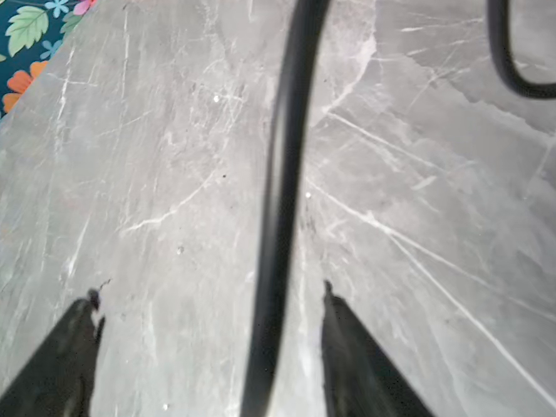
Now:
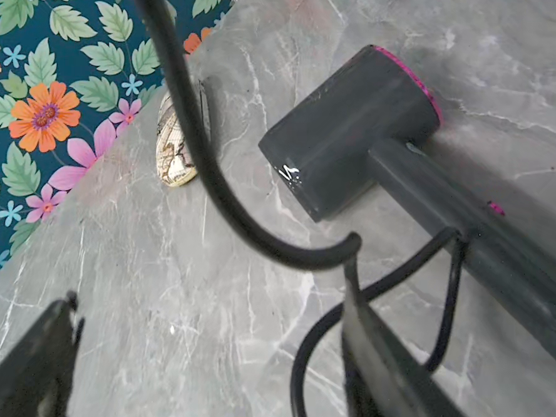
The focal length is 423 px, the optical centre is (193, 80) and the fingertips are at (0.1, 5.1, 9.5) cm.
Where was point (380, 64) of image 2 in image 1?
out of view
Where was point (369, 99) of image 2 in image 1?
out of view
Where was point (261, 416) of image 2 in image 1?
[306, 171]
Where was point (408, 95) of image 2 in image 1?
out of view
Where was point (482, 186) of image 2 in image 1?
out of view
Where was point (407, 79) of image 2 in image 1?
out of view
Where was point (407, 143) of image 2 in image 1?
out of view
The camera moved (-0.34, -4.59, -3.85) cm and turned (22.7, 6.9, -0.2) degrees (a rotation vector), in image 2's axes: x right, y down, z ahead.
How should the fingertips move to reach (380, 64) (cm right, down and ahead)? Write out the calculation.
Same point in image 1: out of view, so can't triangulate
Estimated depth ≈ 29.5 cm
Right of the camera = (x - centre x) · depth / focal length = (380 - 193) · 29.5 / 423 = 13.0 cm
Down from the camera = (y - centre y) · depth / focal length = (64 - 80) · 29.5 / 423 = -1.1 cm
From the fingertips = (right, down, depth) - fingertips = (13.0, -1.1, 29.5) - (0.1, 5.1, 9.5) = (12.9, -6.2, 20.0) cm
Would the fingertips close on that exact spot? no
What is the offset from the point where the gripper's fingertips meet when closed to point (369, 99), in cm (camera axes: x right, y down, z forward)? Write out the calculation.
Same point in image 1: out of view, so can't triangulate
Estimated depth ≈ 28.8 cm
Right of the camera = (x - centre x) · depth / focal length = (369 - 193) · 28.8 / 423 = 12.0 cm
Down from the camera = (y - centre y) · depth / focal length = (99 - 80) · 28.8 / 423 = 1.3 cm
From the fingertips = (right, down, depth) - fingertips = (12.0, 1.3, 28.8) - (0.1, 5.1, 9.5) = (11.9, -3.8, 19.3) cm
Would the fingertips close on that exact spot? no
